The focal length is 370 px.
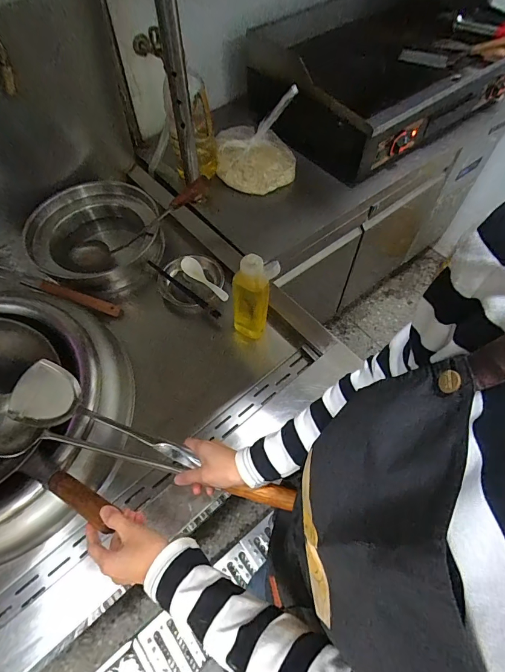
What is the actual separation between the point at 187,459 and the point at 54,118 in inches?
39.90

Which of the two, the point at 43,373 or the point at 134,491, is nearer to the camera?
the point at 43,373

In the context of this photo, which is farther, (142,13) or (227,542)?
(227,542)

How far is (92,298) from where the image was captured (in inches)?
32.42

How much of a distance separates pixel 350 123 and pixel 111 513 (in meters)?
0.882

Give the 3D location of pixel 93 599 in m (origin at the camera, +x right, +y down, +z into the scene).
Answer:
(-0.232, 0.384, 0.538)

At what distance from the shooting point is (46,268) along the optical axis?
0.853m

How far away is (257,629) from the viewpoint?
34.6 centimetres

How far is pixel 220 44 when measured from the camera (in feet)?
3.470

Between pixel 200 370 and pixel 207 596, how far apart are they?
490 mm

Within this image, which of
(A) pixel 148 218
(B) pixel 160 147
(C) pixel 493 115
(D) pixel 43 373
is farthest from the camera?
(C) pixel 493 115

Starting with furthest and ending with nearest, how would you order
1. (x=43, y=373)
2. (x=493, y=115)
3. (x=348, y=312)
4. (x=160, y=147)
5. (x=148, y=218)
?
1. (x=348, y=312)
2. (x=493, y=115)
3. (x=160, y=147)
4. (x=148, y=218)
5. (x=43, y=373)

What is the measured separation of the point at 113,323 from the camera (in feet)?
2.696

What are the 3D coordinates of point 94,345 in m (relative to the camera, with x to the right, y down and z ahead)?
(-0.311, 0.020, 0.729)

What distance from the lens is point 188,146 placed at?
842mm

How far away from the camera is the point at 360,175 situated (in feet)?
3.236

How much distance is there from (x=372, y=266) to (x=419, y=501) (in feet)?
5.403

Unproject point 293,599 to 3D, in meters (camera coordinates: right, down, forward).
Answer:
(0.058, 0.379, 0.530)

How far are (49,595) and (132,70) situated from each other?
113.6 centimetres

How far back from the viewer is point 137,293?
866mm

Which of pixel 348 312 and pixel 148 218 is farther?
pixel 348 312

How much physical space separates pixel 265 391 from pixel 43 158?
965 millimetres

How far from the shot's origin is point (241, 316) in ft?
2.544
